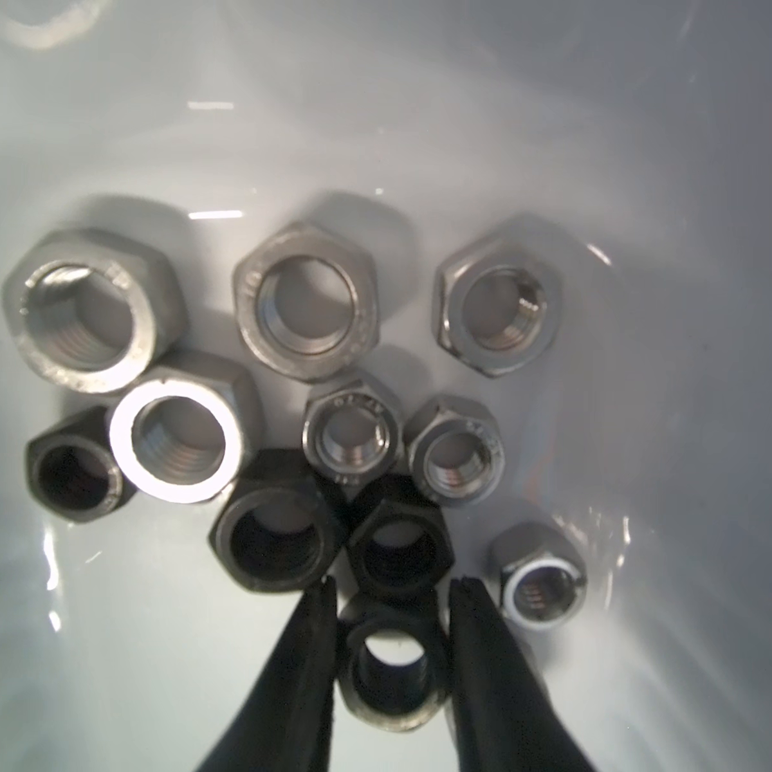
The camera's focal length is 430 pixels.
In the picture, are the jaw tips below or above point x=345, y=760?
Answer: Above
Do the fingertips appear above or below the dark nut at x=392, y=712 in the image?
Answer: Above
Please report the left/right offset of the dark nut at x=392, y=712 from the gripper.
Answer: Right 0.3cm
